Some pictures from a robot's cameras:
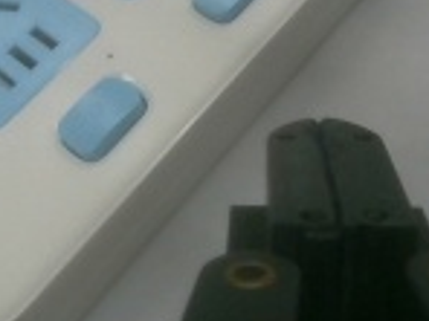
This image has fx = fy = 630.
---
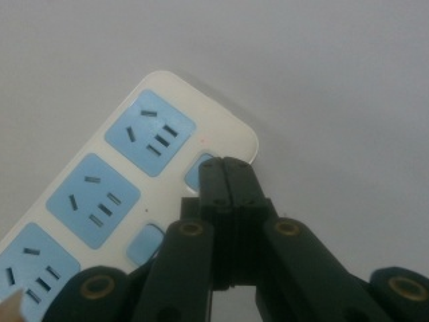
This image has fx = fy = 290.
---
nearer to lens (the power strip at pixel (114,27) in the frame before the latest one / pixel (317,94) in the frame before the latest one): the power strip at pixel (114,27) in the frame before the latest one
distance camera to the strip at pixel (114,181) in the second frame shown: 13.5 centimeters
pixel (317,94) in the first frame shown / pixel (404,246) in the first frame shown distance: 9.0 centimeters
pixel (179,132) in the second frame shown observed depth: 14.2 centimeters
